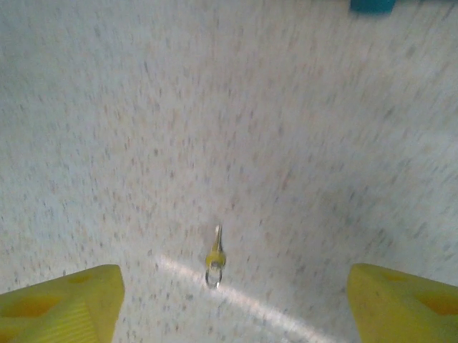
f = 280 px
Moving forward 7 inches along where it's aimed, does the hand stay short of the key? nope
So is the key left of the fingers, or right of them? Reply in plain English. Left.
